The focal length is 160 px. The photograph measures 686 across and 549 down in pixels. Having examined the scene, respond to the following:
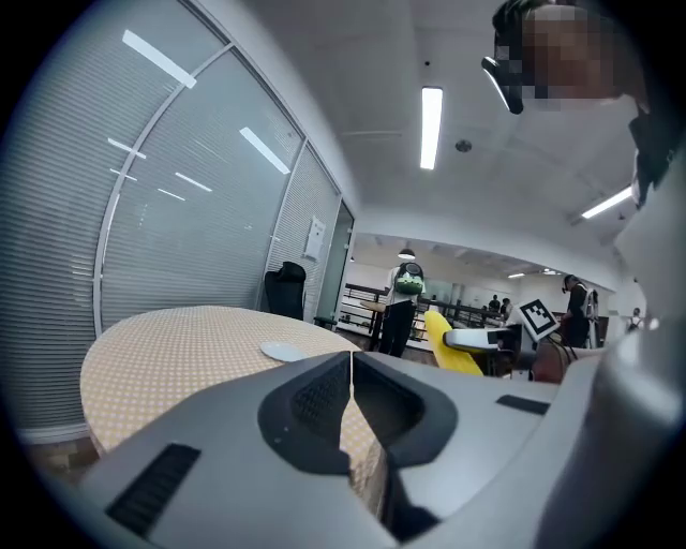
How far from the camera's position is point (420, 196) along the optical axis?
2935 mm

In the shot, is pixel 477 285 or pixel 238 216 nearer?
pixel 238 216

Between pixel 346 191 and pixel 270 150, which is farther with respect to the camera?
pixel 346 191

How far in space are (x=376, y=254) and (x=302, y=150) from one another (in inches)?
124.18

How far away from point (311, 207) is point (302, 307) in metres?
1.09

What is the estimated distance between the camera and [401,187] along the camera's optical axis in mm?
3065

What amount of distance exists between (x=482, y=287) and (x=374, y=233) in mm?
3414

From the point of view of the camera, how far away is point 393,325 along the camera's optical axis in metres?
1.91

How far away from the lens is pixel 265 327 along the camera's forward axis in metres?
0.73

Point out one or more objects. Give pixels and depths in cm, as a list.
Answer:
- corn cob (436, 331): 22.5 cm
- small white plate (284, 351): 53.1 cm

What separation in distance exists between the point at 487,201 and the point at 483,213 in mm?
311

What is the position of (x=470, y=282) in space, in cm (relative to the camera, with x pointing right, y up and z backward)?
(339.3, -24.4, -375.5)

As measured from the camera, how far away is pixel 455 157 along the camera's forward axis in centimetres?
216.4

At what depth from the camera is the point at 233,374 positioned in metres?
0.34

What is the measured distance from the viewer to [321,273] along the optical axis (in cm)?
222.6

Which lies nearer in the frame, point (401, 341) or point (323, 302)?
point (401, 341)

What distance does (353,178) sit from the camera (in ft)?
8.71

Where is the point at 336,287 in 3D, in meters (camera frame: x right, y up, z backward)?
(-0.165, -0.274, -3.071)
